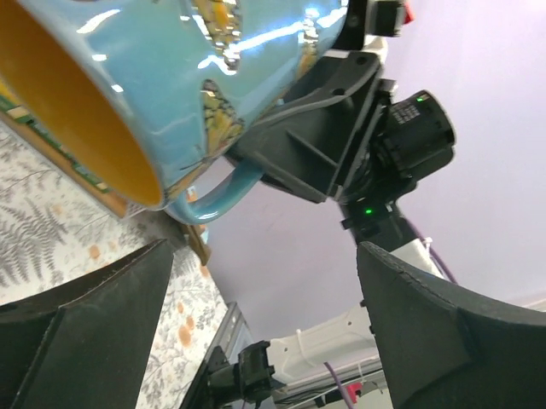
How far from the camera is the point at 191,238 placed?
2.120ft

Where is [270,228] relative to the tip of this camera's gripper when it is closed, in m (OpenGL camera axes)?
(0.013, -0.036, -0.705)

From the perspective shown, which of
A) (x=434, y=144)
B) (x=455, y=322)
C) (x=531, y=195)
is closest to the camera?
(x=455, y=322)

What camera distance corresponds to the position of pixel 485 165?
2.547 ft

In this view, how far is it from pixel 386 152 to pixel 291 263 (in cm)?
61.4

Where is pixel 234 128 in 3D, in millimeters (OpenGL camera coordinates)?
(-11, 27, -113)

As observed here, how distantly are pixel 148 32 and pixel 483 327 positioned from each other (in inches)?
3.74

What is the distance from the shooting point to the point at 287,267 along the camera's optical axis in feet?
2.866

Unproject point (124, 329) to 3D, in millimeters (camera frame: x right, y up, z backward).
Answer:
(-43, -37, -100)

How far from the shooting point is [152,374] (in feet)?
1.658

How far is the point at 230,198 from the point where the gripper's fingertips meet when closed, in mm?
35

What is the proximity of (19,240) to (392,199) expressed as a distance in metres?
0.422

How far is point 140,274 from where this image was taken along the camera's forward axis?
0.367ft

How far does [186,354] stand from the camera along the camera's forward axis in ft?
1.996

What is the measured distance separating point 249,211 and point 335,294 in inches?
12.37

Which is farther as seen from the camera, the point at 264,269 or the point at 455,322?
the point at 264,269

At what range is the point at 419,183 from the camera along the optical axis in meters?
0.796

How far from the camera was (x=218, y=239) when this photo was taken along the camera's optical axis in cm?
86.9

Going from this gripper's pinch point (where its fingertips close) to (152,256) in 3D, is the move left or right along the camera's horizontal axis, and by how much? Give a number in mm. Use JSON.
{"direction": "left", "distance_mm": 41}

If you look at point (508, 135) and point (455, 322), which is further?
point (508, 135)

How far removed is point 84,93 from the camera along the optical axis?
13.2 cm

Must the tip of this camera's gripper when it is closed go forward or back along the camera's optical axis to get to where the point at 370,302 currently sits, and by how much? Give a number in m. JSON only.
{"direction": "back", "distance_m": 0.021}

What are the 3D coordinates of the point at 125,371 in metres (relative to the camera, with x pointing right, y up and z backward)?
(-0.043, -0.050, -0.101)

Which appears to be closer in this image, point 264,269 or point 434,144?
point 434,144

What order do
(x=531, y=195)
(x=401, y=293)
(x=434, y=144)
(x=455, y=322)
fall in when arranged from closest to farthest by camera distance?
(x=455, y=322), (x=401, y=293), (x=434, y=144), (x=531, y=195)

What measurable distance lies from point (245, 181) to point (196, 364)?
0.559 m

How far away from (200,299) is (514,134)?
80.9cm
